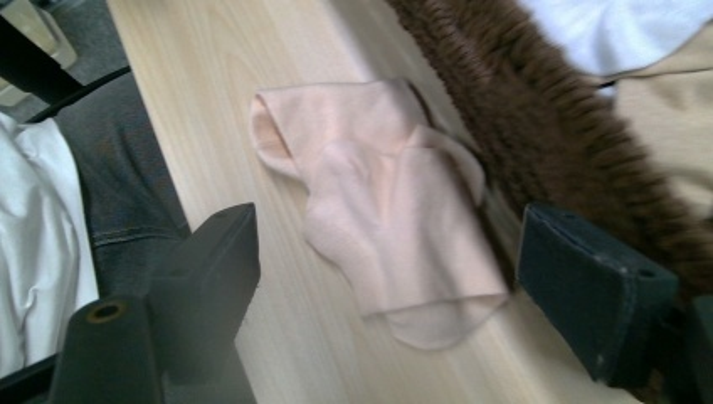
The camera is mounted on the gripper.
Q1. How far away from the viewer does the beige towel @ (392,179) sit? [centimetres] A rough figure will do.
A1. about 21cm

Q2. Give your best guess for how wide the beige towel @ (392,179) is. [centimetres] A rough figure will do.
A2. about 10cm

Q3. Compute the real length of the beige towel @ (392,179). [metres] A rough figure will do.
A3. about 0.16m

